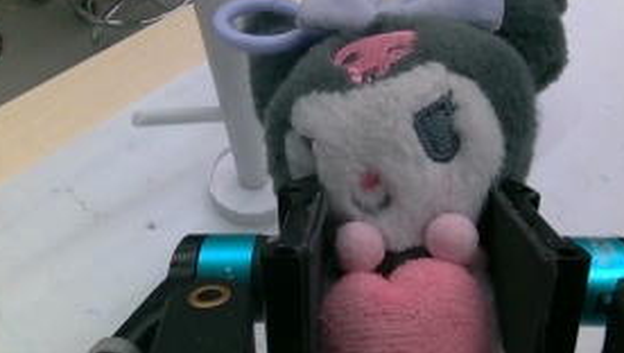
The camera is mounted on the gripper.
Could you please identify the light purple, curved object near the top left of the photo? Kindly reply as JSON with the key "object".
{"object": "ring"}

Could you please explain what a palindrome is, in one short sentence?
A palindrome is a word or phrase that reads the same forwards and backwards, such as "level".

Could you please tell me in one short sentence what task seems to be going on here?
A gripper seems to be grasping or holding a small plush toy near a white stand.

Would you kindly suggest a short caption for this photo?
Plush character between black gripper jaws

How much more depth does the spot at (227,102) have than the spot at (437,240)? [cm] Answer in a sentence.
The depth gap between the spot at (437,240) and the farther spot at (227,102) is 15.5 cm.

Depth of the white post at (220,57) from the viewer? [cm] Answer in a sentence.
Measured from the camera, the white post at (220,57) is 21.8 cm away.

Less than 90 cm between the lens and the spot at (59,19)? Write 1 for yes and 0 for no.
0

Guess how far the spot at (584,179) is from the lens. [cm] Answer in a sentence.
The photo places the spot at (584,179) at a depth of 33.0 cm.

